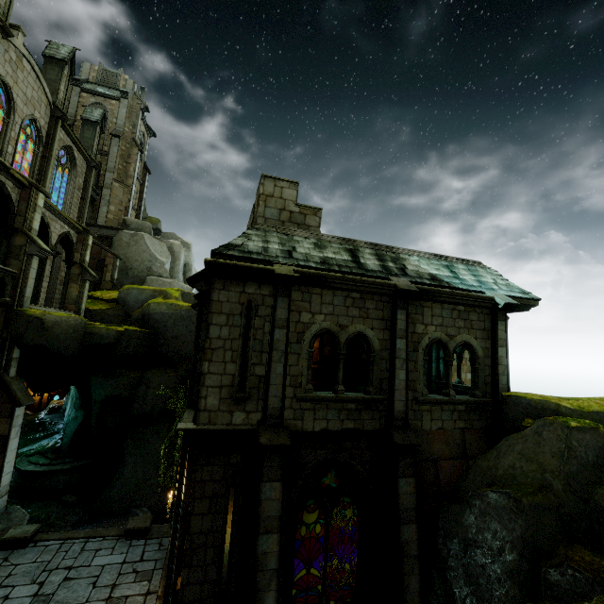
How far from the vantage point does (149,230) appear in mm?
30000

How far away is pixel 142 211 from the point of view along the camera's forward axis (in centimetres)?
3447

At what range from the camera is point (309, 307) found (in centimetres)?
862

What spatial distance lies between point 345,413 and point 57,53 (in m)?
29.1

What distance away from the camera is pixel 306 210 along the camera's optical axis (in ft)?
34.9

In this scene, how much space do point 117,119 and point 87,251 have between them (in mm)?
18515

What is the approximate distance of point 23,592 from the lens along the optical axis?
29.3ft

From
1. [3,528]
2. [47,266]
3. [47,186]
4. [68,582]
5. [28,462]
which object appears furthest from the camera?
[47,186]

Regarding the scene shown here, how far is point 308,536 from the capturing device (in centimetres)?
1213

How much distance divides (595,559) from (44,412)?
40335mm

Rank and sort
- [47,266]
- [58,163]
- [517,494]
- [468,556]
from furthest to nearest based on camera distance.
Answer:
[58,163] > [47,266] > [468,556] > [517,494]

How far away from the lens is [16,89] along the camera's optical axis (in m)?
16.7

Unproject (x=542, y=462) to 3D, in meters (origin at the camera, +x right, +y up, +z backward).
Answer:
(5.53, -3.70, -6.95)

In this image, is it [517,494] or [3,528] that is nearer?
[517,494]

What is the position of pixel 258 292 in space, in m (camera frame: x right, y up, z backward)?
(-1.22, 0.28, -8.40)

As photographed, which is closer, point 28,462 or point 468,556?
point 468,556

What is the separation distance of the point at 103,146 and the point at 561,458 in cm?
3836

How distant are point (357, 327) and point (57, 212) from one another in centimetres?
1772

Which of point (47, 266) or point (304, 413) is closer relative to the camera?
point (304, 413)

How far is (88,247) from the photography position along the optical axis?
19703mm

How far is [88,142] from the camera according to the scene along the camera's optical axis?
25625 millimetres

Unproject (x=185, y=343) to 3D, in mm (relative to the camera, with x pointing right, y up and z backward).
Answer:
(-7652, -2757, -19828)

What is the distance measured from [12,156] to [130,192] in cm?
1351
